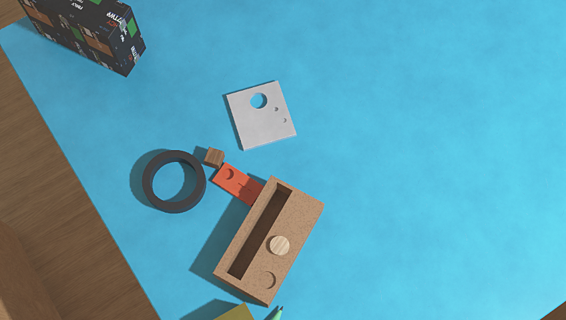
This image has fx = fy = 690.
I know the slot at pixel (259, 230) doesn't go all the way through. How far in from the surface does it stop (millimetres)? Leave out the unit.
38
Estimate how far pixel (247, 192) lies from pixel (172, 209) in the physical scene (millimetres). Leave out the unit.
125
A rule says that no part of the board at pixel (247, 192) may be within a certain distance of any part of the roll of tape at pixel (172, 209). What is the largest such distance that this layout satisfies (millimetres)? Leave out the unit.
9
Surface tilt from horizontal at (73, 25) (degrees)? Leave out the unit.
90
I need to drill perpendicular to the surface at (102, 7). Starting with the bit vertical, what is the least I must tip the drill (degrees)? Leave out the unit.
0
